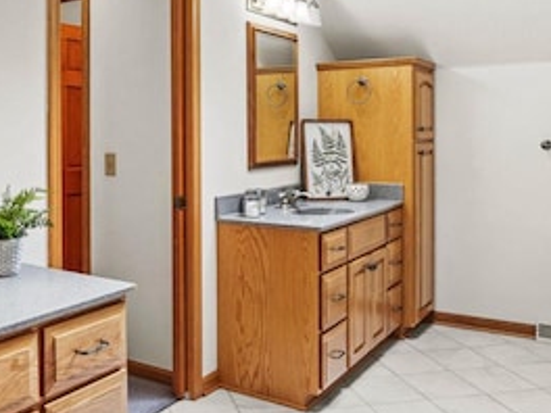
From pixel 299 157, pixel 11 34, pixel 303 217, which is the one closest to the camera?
pixel 11 34

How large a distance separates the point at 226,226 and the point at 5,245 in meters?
1.41

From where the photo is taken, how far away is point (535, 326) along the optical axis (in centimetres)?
403

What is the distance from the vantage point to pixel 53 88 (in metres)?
2.00

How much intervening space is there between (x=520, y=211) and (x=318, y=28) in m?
1.63

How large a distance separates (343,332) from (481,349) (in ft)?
3.67

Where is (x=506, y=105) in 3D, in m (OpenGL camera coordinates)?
(1.34, 0.62, -3.95)

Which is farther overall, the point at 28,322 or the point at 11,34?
the point at 11,34

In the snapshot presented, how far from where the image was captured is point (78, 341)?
149 cm

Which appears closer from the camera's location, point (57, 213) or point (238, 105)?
point (57, 213)

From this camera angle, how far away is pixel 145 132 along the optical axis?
2955 millimetres

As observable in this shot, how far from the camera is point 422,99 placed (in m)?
3.89

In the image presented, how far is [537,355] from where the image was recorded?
3736 mm

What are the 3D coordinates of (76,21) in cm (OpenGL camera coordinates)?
(-113, 104, -336)

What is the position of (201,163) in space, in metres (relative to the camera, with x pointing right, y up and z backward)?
(-0.35, 0.20, -2.83)

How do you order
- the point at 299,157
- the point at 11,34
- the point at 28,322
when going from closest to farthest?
the point at 28,322 < the point at 11,34 < the point at 299,157

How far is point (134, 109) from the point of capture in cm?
298

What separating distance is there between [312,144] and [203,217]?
3.44 ft

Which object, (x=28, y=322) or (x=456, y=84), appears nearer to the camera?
(x=28, y=322)

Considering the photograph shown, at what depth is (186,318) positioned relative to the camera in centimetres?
289

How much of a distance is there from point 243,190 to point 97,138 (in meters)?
0.80

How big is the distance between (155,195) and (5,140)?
1159 mm

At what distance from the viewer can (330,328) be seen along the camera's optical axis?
294 cm
